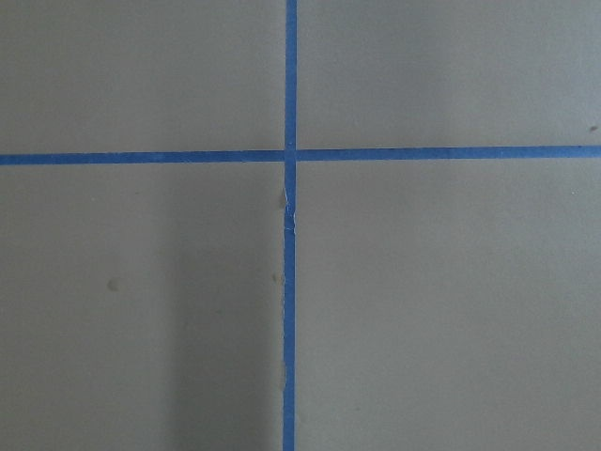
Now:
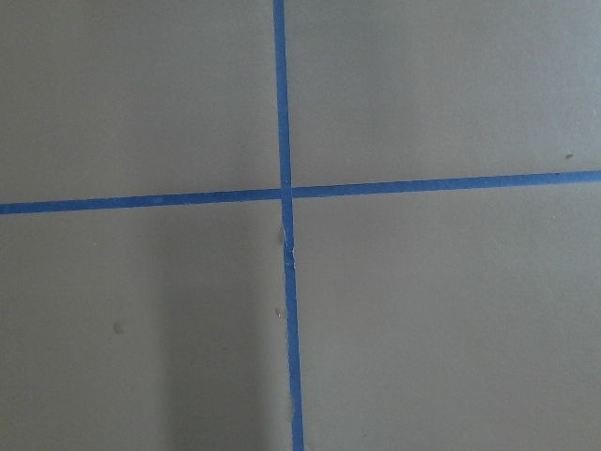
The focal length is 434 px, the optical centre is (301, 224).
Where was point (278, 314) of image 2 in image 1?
[275, 279]
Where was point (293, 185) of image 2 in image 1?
[298, 147]
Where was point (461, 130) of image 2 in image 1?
[478, 96]
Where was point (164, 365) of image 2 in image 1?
[158, 325]
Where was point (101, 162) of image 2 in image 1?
[103, 115]
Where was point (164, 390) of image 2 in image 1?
[157, 350]
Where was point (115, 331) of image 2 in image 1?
[110, 288]
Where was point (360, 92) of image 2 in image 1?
[372, 52]
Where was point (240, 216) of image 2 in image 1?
[242, 177]
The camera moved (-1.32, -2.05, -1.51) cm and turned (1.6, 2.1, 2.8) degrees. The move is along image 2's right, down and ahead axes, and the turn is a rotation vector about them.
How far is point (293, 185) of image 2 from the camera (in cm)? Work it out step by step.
In image 1: (298, 147)
Lens distortion: small
Without the rotation = (298, 147) rotated by (-1.6, -2.1, -2.8) degrees = (279, 160)
Shift in y = 160 - 185 = -25 px
Pixels from centre = 160 - 224 = -64 px
Depth = (focal length * move down - pixels from centre * move ahead) / shift = (434 * (-2.05) - (-64) * (-1.51)) / (-25) = (-889.7 - 96.64) / (-25) = -986.34 / (-25) = 39.5 cm
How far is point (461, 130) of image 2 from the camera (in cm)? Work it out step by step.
In image 1: (478, 96)
Lens distortion: small
Without the rotation = (478, 96) rotated by (-1.6, -2.1, -2.8) degrees = (452, 103)
Shift in y = 103 - 130 = -27 px
Pixels from centre = 103 - 224 = -121 px
Depth = (focal length * move down - pixels from centre * move ahead) / shift = (434 * (-2.05) - (-121) * (-1.51)) / (-27) = (-889.7 - 182.71) / (-27) = -1072.41 / (-27) = 39.7 cm
